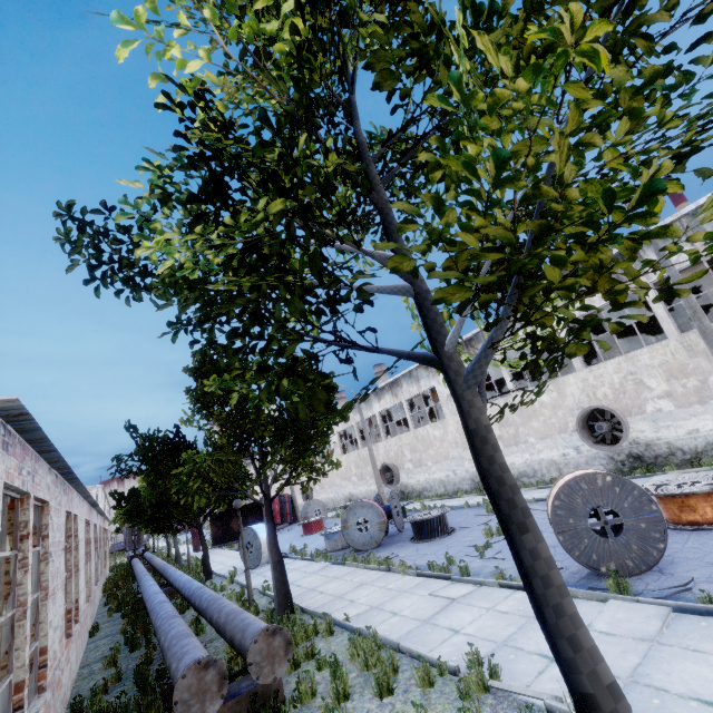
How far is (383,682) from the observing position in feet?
18.6

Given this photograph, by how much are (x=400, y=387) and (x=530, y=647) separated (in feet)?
80.7

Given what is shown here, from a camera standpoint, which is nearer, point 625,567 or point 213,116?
point 213,116

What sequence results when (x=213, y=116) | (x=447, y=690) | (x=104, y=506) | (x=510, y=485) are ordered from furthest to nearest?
(x=104, y=506) → (x=447, y=690) → (x=213, y=116) → (x=510, y=485)

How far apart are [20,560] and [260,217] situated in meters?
6.38

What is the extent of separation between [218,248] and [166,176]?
122 cm

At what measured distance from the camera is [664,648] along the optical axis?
5.00 m

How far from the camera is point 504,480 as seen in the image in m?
3.11

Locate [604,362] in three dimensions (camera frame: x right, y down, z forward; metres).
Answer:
(12.27, 0.30, 17.64)

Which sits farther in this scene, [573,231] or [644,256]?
[644,256]

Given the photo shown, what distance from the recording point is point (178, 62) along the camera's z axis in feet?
10.0

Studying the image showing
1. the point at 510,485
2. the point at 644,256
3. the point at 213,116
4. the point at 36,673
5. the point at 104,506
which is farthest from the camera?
the point at 104,506

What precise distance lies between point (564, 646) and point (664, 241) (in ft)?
62.1

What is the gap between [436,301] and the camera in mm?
2727

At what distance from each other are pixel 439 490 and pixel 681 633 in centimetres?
2268

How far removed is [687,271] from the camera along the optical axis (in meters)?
17.1

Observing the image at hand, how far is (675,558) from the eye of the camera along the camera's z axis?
298 inches

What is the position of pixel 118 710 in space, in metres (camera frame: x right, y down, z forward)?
(-4.60, 6.84, 6.89)

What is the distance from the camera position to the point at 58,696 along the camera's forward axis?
7262 mm

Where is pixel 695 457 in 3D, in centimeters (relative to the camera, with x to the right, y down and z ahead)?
(1425, 424, 1498)

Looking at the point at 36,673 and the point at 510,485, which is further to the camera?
the point at 36,673

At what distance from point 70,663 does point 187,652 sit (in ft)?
20.5

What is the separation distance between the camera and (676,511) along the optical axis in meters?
9.20
